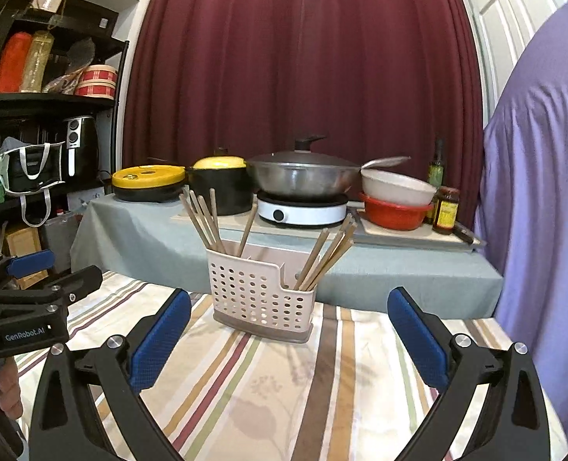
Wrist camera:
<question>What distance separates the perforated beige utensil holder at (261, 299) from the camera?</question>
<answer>I'd say 37.6cm.</answer>
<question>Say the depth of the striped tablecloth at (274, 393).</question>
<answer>27.8cm.</answer>
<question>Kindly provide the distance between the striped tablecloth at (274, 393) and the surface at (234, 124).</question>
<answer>Just about 105.2cm.</answer>
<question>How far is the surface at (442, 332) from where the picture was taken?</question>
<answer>That's 7.3cm.</answer>
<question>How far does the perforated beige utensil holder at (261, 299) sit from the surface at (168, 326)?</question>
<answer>Best guess: 29.6cm.</answer>
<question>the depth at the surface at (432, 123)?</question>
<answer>About 80.9cm.</answer>
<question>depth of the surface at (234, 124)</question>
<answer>It's roughly 102.0cm from the lens.</answer>
